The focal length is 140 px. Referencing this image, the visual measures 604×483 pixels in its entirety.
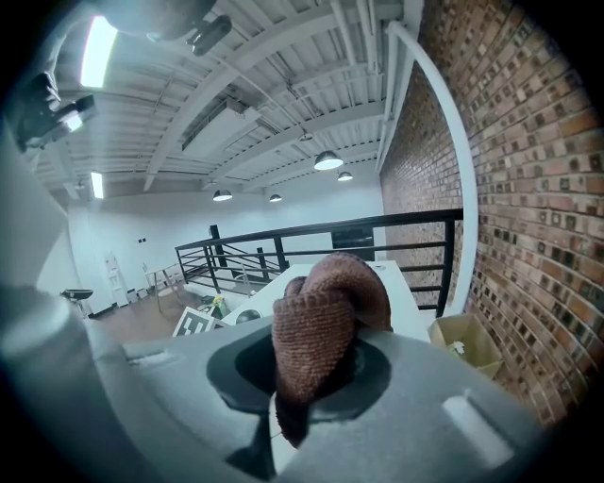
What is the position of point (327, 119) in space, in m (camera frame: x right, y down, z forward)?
(0.454, -2.359, 2.216)

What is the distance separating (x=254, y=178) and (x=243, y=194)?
84.6 centimetres

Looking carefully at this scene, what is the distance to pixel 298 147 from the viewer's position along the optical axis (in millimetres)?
3591

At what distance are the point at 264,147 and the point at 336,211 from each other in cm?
395.5

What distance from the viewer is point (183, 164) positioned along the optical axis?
8.924 feet

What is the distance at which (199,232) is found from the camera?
4.04 m

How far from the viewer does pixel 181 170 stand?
9.591 ft

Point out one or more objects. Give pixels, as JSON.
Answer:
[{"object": "cloth", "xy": [321, 310]}]

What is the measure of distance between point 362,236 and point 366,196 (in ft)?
5.72

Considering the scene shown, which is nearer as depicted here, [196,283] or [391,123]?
[391,123]

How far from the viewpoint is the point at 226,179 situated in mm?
4612

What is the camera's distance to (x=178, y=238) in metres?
3.45

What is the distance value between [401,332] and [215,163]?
470.9cm

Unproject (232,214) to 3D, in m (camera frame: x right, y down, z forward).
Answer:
(-2.766, -1.091, 5.211)

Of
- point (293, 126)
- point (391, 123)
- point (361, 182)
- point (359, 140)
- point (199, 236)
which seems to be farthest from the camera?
point (361, 182)

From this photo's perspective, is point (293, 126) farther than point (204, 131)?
Yes

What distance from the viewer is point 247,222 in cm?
587.6

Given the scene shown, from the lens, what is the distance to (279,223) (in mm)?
6939
